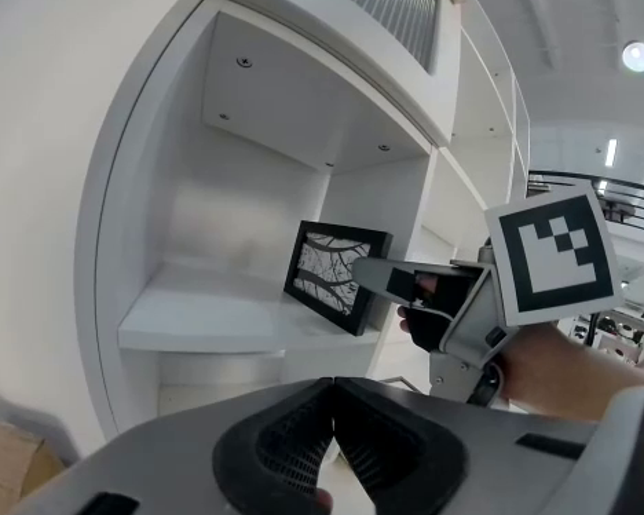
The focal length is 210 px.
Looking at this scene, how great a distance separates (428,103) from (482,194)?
0.470 m

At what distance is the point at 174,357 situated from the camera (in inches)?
12.46

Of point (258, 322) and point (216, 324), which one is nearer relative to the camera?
point (216, 324)

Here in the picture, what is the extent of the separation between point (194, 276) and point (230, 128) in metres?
0.234

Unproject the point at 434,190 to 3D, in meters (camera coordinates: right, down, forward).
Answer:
(0.213, -0.132, 0.362)

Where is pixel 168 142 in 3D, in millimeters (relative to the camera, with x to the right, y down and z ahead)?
(-138, -106, 154)

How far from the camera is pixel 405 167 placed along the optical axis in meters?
0.260

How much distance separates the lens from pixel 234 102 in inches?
8.64

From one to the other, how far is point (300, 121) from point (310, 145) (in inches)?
2.47

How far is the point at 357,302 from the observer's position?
0.211 m

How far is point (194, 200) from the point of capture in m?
0.312

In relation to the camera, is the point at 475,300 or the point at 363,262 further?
the point at 363,262

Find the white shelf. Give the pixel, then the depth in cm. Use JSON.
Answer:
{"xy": [198, 325], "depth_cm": 14.0}

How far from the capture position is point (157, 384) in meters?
0.269

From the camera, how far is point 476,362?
89 mm

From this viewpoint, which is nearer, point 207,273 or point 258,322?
point 258,322

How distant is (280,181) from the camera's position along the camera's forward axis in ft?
1.250

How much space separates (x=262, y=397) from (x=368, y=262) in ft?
0.454
